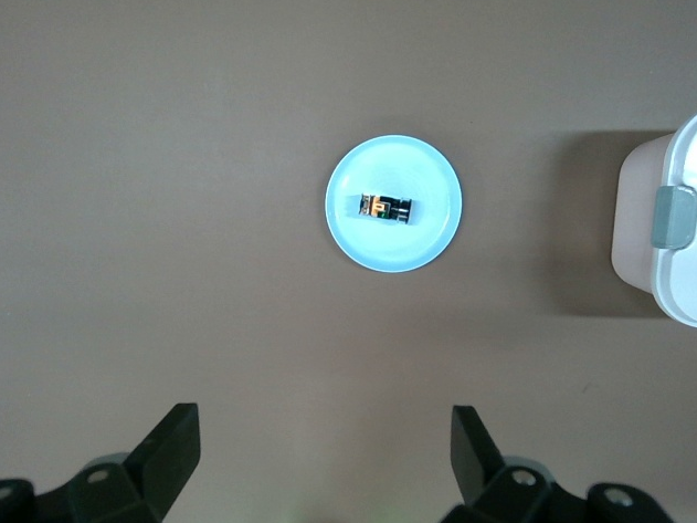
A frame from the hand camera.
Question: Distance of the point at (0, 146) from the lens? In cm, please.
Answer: ~62.0 centimetres

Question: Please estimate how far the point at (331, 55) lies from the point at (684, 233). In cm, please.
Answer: ~46.8 centimetres

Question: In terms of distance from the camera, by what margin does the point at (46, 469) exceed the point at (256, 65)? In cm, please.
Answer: ~10.3 centimetres

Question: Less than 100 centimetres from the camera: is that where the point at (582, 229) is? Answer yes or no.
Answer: yes

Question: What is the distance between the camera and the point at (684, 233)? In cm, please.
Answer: ~43.5 centimetres

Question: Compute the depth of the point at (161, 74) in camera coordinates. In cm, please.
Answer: ~59.4 centimetres

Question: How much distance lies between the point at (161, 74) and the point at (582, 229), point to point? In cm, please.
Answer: ~62.4 centimetres

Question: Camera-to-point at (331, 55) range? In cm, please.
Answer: ~57.9 centimetres

